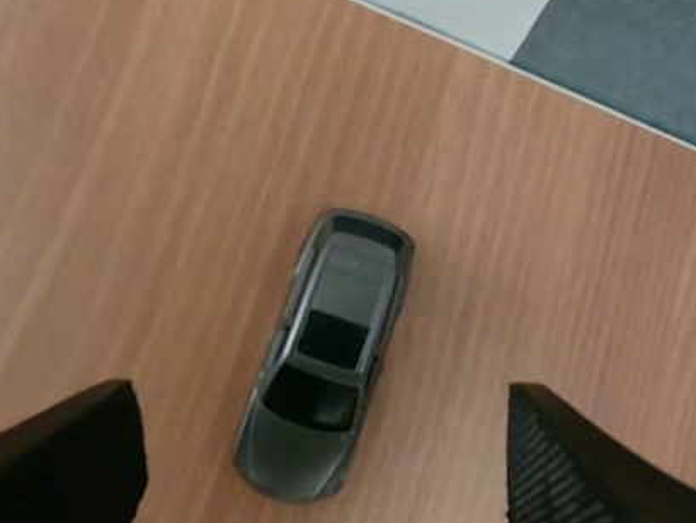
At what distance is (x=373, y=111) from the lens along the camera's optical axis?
0.176 metres

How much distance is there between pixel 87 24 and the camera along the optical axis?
0.166 meters

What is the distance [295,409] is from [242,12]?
0.102 meters

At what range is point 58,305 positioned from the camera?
0.158 m

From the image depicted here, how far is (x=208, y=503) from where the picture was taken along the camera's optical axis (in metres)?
0.158

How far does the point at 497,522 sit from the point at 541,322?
0.052m

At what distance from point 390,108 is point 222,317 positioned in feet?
0.230

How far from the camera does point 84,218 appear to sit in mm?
161

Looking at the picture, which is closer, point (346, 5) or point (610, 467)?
point (610, 467)

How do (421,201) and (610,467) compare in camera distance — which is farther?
(421,201)

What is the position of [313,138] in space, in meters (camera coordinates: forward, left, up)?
(0.172, 0.009, 0.032)

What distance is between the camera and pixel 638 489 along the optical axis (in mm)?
75

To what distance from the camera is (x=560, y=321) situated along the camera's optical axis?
0.583 feet

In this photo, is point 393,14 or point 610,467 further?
point 393,14

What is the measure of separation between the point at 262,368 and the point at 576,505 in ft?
0.267

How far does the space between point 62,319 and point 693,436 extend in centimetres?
16.8

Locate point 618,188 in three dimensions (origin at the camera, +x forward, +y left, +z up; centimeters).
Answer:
(18.5, -7.9, 2.1)

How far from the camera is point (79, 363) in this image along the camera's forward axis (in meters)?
0.157

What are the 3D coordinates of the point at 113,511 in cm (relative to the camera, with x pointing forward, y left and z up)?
(10.8, 3.7, -3.9)

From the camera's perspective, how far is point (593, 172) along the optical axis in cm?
18.4

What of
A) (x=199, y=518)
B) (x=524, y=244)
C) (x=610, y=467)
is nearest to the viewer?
(x=610, y=467)

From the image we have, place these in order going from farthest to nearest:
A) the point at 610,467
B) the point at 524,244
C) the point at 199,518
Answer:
1. the point at 524,244
2. the point at 199,518
3. the point at 610,467

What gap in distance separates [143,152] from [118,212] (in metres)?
0.016
